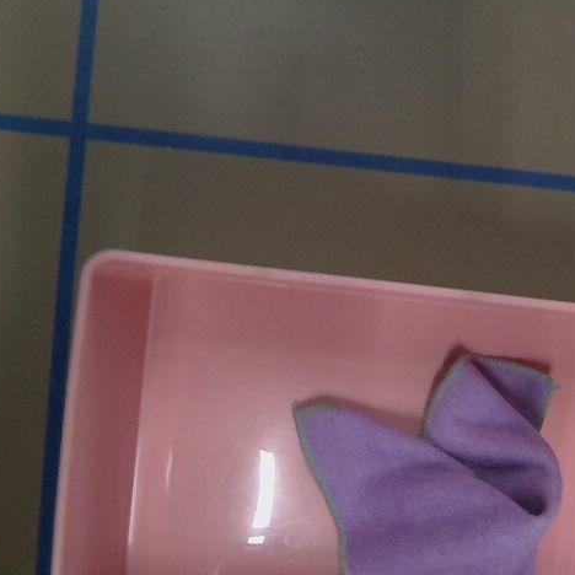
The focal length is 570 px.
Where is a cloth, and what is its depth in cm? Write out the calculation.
Position in the image: (456, 500)
Endpoints: (310, 465), (557, 465)
Size in pixels = 557 - 310 = 247 px
Actual size ≈ 14.9 cm
Depth = focal length × actual size / size in pixels = 570 × 14.9 / 247 = 34.4 cm
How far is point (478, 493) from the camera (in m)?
0.329
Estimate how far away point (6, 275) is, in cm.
36.0
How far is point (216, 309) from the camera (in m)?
0.364
